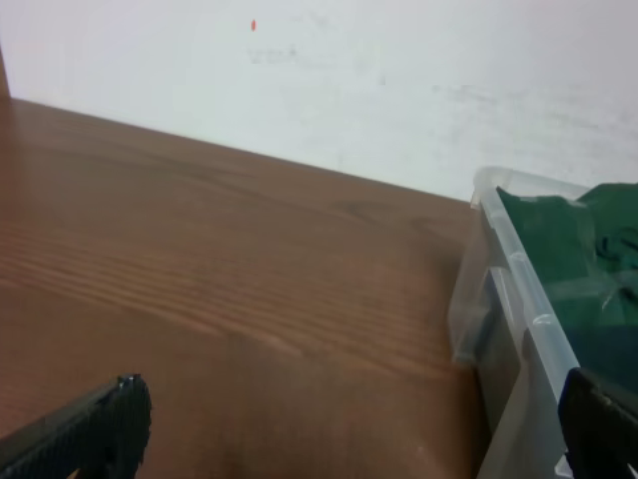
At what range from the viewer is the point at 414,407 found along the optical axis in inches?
11.67

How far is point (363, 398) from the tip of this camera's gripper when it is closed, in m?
0.217

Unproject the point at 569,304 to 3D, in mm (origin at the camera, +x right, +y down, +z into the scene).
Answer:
(160, 41, 265)

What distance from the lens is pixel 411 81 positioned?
535 mm

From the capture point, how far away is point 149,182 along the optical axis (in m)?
0.500

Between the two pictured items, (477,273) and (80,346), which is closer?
(80,346)

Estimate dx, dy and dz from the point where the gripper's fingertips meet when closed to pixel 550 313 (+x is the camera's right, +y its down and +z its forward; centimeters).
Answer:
(10.6, 0.1, 10.4)

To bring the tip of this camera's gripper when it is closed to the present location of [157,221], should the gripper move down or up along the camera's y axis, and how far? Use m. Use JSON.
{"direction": "up", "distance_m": 0.052}

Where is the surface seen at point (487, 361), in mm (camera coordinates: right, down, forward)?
(125, 90, 313)

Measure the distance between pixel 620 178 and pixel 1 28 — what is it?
0.849 meters

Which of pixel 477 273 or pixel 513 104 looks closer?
pixel 477 273

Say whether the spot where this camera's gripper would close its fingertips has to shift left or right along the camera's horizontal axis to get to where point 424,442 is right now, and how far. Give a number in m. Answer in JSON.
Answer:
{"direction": "right", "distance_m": 0.064}

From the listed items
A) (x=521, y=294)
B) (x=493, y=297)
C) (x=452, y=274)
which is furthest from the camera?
(x=452, y=274)

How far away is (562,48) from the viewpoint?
0.485 metres

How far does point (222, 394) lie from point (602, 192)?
0.308 m

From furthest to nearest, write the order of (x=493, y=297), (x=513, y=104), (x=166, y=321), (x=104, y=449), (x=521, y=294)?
(x=513, y=104), (x=166, y=321), (x=493, y=297), (x=521, y=294), (x=104, y=449)

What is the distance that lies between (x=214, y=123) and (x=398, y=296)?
0.372m

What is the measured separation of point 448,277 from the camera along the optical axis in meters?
0.438

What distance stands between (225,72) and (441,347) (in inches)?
17.37

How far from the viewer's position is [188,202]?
0.477 meters

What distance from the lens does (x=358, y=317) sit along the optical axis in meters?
0.367

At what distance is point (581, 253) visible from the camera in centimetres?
28.0

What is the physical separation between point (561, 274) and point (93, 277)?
350 mm

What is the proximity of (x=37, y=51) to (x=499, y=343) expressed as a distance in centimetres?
67.9

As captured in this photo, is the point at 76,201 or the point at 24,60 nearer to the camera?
the point at 76,201

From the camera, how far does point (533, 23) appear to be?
478 millimetres

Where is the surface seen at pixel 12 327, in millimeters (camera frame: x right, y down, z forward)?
(-206, 60, 301)
